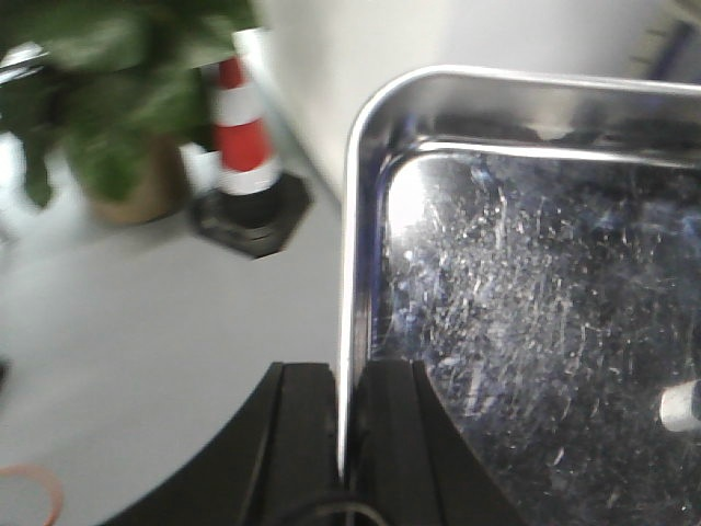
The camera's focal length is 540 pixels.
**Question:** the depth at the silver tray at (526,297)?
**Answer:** About 8.2 inches.

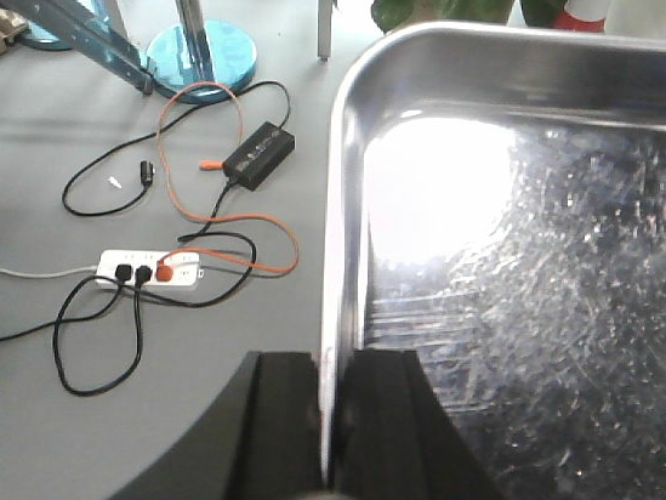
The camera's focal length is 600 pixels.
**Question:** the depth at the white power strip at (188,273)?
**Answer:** About 50.5 inches.

